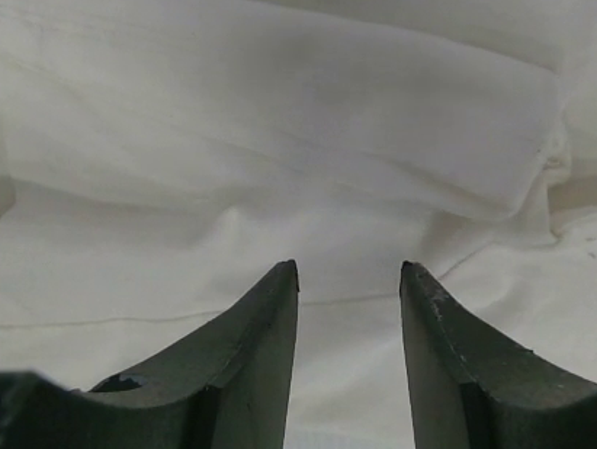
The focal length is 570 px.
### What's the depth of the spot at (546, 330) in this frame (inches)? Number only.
6.7

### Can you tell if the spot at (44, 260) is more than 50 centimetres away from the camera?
no

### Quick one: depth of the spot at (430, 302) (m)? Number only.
0.110

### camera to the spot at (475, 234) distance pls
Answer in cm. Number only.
16.2

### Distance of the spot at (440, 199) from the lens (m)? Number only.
0.161

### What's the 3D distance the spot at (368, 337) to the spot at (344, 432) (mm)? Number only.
48

